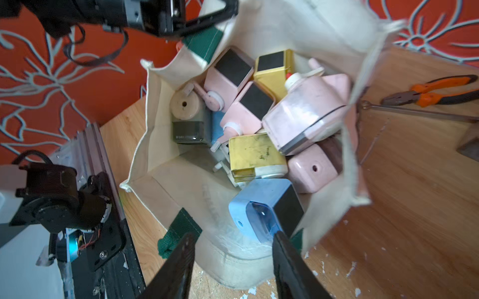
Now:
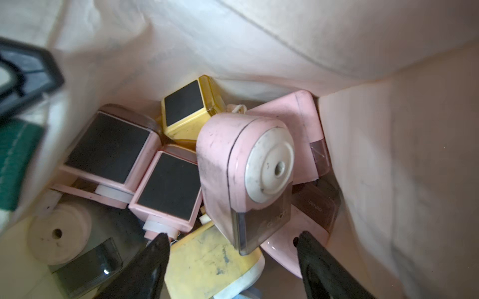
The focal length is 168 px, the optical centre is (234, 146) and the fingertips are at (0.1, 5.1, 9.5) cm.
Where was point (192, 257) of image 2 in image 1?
[248, 145]
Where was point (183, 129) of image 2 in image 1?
[266, 76]
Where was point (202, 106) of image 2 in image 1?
[282, 65]
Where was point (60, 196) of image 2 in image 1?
[193, 88]
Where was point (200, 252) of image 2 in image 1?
[254, 144]
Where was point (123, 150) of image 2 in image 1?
[237, 72]
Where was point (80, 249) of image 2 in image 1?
[190, 117]
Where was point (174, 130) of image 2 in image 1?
[260, 74]
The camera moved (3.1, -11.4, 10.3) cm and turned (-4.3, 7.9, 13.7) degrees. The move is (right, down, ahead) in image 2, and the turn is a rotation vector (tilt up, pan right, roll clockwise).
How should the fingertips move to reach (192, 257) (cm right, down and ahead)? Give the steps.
In image 1: (248, 145)
Lens distortion: small
Corrected for the turn = (248, 145) rotated by (4.3, -7.9, -13.7) degrees = (223, 132)
Disparity in y = 132 - 257 = -125 px
Pixels from centre = 132 - 146 = -14 px
Depth = (focal length · move down - pixels from centre · move ahead) / disparity = (168 · (-11.4) - (-14) · 10.3) / (-125) = (-1915.2 - (-144.2)) / (-125) = -1771 / (-125) = 14.2 cm
Right of the camera ≈ -3.5 cm
Down from the camera ≈ 8.8 cm
From the fingertips = (right, down, depth) - fingertips = (-3.5, 8.8, 14.2) - (0.1, 5.1, 9.5) = (-3.6, 3.7, 4.7) cm
Would closing now pinch that exact spot? no
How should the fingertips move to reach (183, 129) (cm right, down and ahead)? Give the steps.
In image 1: (266, 76)
Lens distortion: small
Corrected for the turn = (266, 76) rotated by (4.3, -7.9, -13.7) degrees = (224, 59)
Disparity in y = 59 - 129 = -70 px
Pixels from centre = 59 - 146 = -87 px
Depth = (focal length · move down - pixels from centre · move ahead) / disparity = (168 · (-11.4) - (-87) · 10.3) / (-70) = (-1915.2 - (-896.1)) / (-70) = -1019.1 / (-70) = 14.6 cm
Right of the camera ≈ -4.4 cm
Down from the camera ≈ -1.3 cm
From the fingertips = (right, down, depth) - fingertips = (-4.4, -1.3, 14.6) - (0.1, 5.1, 9.5) = (-4.5, -6.4, 5.1) cm
Would closing now pinch that exact spot? no
